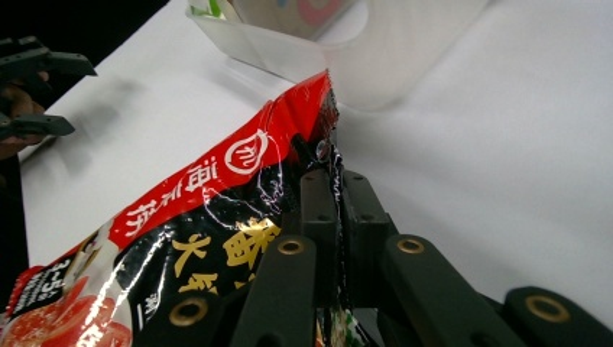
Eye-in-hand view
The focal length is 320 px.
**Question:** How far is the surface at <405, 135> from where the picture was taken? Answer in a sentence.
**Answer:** Seen from the camera, the surface at <405, 135> lies at a depth of 160 millimetres.

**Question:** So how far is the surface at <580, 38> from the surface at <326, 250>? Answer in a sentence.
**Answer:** The direct distance between the surface at <580, 38> and the surface at <326, 250> works out to 164 millimetres.

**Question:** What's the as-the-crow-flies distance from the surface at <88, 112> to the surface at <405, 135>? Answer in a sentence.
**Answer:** The actual distance between the surface at <88, 112> and the surface at <405, 135> is close to 411 millimetres.

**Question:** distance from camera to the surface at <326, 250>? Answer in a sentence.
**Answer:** The surface at <326, 250> sits 75 millimetres from the camera.

